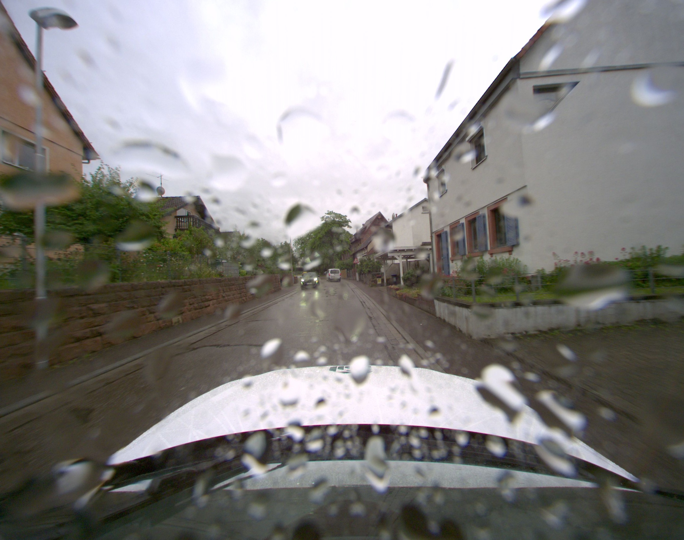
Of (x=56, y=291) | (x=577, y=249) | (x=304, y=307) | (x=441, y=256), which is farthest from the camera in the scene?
(x=441, y=256)

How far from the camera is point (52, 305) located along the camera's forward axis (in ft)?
15.3

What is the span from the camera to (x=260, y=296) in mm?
16751

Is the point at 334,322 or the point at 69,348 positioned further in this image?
the point at 334,322

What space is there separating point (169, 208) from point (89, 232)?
3139mm

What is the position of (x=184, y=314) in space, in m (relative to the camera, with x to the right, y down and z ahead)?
(-5.52, 1.55, 8.68)

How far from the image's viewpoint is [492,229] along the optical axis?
9097 mm

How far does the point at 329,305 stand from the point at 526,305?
295 inches

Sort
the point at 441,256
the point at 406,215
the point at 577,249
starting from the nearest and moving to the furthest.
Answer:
the point at 577,249
the point at 441,256
the point at 406,215

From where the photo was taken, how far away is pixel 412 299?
10.1m

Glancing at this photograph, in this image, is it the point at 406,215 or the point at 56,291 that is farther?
the point at 406,215

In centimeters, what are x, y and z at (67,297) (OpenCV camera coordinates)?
(-562, 58, 515)

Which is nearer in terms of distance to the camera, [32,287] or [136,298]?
[32,287]

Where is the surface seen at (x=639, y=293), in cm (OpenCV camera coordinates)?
(611, 51, 536)

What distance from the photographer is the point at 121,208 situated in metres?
8.21

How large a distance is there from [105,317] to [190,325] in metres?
2.33

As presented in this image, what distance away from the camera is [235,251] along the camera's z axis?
18.3 metres

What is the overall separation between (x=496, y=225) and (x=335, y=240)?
5176 centimetres

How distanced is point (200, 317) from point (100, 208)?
444cm

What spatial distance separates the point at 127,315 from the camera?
641cm

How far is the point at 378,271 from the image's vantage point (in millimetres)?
26948

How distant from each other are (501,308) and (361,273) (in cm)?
2709

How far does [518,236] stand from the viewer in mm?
7678
